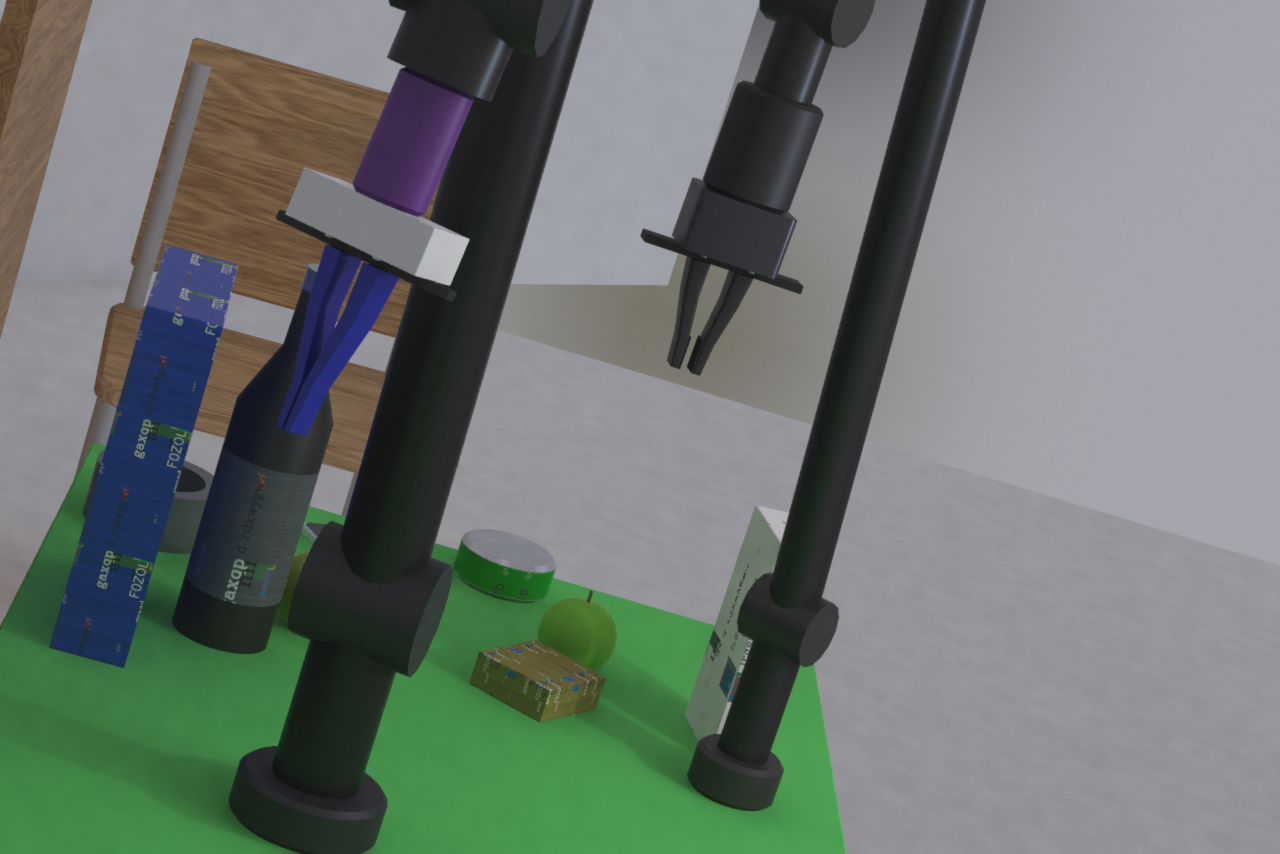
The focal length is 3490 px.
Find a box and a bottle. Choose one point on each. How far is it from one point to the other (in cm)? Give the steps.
Box: pixel (144, 456), depth ≈ 251.9 cm
Bottle: pixel (254, 509), depth ≈ 262.7 cm
Gap across the image ≈ 7.9 cm
Depth gap = 262.7 - 251.9 = 10.8 cm
Straight-line distance = √(gap across the image² + depth gap²) = √(7.9² + 10.8²) = 13.4 cm
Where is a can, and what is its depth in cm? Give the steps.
Position in the image: (504, 566)
Edge pixels: (458, 551), (551, 580)
Size in pixels = √((551 - 458)² + (580 - 551)²) = 97 px
True size ≈ 8.3 cm
Depth = focal length · true size / size in pixels = 3490 · 8.3 / 97 = 298.6 cm
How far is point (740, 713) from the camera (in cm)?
267.4
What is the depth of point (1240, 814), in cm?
576.5
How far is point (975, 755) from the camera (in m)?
5.633
